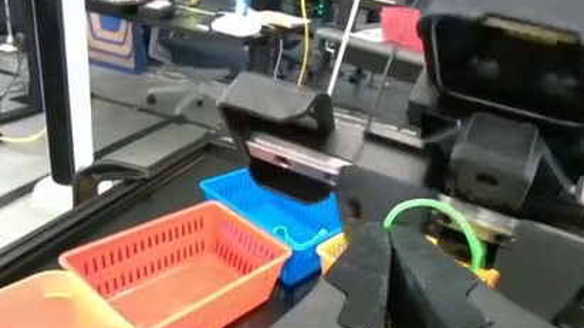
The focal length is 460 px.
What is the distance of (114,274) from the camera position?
1.346 feet

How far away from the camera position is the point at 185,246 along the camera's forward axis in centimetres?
46.1

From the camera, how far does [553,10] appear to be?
0.09m

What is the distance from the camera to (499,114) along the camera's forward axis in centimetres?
12.9

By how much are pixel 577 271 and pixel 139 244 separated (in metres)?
0.38

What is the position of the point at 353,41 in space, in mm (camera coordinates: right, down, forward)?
(136, -268, 1003)

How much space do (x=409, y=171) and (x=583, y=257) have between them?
0.05 m

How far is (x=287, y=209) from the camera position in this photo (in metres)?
0.57

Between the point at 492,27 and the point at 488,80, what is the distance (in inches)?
0.80

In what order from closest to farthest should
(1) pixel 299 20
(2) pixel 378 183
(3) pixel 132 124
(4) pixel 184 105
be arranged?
(2) pixel 378 183 < (1) pixel 299 20 < (3) pixel 132 124 < (4) pixel 184 105

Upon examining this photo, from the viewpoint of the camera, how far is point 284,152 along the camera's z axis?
15.8cm

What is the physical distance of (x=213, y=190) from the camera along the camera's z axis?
0.52m

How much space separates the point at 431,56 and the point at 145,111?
3.08 metres

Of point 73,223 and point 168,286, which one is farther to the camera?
point 73,223

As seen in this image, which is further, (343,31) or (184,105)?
(184,105)

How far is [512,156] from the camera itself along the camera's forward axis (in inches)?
4.77

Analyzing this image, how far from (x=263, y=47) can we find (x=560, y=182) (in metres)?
2.22

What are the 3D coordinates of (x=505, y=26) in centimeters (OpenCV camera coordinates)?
(4.7, -3.1, 9.7)

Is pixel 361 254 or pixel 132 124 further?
pixel 132 124

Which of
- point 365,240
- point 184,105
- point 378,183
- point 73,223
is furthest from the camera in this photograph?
point 184,105

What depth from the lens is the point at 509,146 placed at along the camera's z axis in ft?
0.40

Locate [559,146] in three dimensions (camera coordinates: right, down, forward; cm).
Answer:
(7.8, -0.5, 12.6)

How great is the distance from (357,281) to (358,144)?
0.08 m
